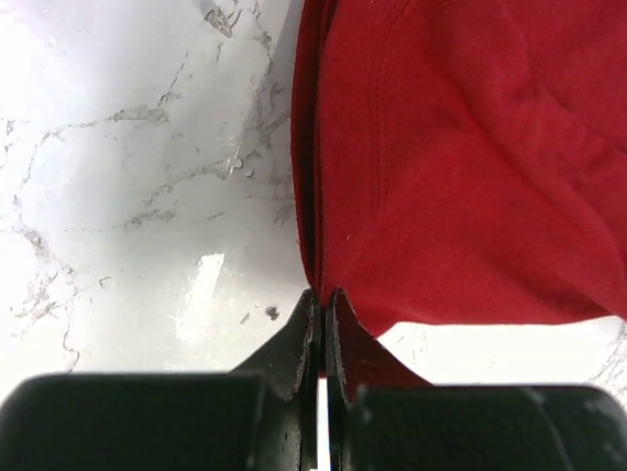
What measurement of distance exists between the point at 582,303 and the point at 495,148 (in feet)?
0.484

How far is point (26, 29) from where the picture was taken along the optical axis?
0.116 meters

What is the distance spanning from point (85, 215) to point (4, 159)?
26 mm

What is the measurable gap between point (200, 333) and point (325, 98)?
10.3cm

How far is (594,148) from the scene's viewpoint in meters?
0.230

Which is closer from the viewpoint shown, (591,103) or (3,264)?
(3,264)

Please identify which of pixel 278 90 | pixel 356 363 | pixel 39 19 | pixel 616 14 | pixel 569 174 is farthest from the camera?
pixel 569 174

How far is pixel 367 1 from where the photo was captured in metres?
0.152

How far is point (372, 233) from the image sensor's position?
7.34 inches

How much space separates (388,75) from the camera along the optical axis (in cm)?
16.8

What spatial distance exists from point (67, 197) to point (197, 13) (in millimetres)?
69

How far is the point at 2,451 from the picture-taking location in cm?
3.1

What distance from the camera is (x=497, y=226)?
222 mm

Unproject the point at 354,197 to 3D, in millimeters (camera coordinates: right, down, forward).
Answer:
(17, -15, 174)

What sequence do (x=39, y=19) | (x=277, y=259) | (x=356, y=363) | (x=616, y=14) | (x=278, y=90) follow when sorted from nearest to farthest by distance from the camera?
(x=356, y=363) → (x=39, y=19) → (x=278, y=90) → (x=277, y=259) → (x=616, y=14)

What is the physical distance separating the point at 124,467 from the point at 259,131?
0.133m

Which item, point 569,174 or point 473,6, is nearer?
point 473,6

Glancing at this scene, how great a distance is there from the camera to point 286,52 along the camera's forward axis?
0.479 feet

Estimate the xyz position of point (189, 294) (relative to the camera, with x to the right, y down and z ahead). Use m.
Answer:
(-0.047, 0.022, 0.164)

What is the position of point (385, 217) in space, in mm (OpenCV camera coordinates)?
(31, -8, 187)

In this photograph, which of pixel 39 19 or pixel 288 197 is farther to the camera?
pixel 288 197

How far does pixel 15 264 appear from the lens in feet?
0.447

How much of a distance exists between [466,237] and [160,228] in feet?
0.479
